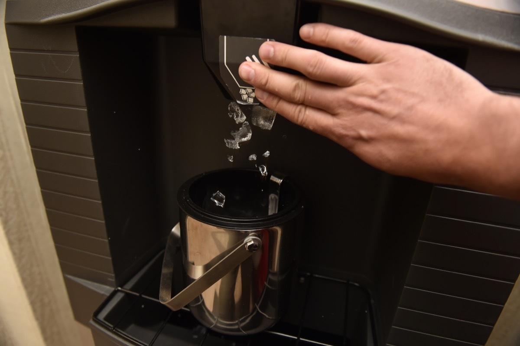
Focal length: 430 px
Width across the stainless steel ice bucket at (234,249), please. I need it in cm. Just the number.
14.2
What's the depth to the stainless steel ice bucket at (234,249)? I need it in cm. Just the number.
46.2
